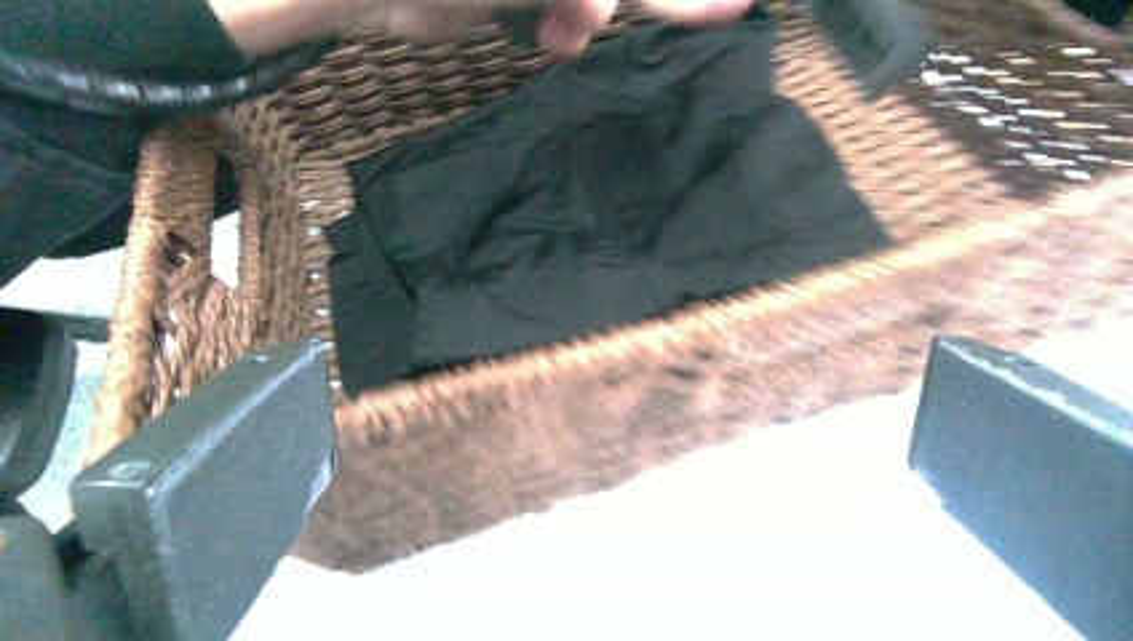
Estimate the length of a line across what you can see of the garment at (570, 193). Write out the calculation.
True size: about 25.7 cm
Endpoints: (332, 261), (809, 125)
Size in pixels = sqrt((809 - 332)^2 + (261 - 125)^2) = 496 px
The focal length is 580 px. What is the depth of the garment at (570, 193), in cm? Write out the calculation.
Distance = focal length * true size / size in pixels = 580 * 25.7 / 496 = 30.1 cm
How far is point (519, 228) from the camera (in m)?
0.29
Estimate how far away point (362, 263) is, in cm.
29.7
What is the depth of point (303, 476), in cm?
8.1
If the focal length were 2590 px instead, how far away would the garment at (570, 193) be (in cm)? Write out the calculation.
Distance = focal length * true size / size in pixels = 2590 * 25.7 / 496 = 134.2 cm
